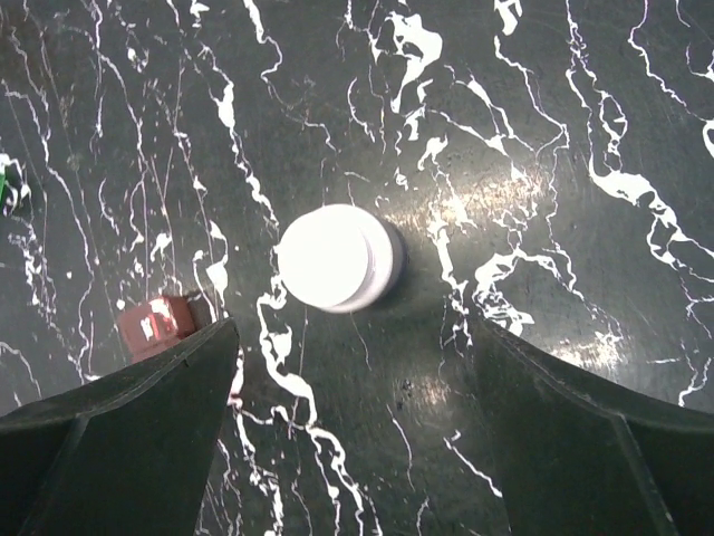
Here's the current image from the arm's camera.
With the gripper opened to 24 millimetres, will the white bottle fit between the fingers? Yes or no?
=> No.
